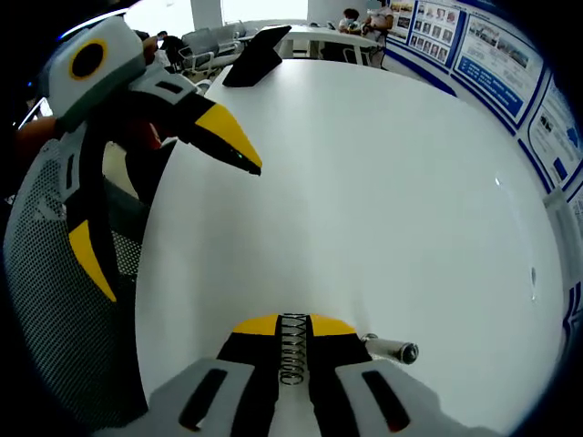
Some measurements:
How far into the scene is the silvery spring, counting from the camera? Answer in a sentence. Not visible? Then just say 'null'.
In this image, the depth of the silvery spring is roughly 11.6 cm.

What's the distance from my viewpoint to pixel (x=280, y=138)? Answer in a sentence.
Pixel (x=280, y=138) sits 21.1 cm from the camera.

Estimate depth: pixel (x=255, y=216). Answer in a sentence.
Pixel (x=255, y=216) appears at a camera distance of 16.3 cm.

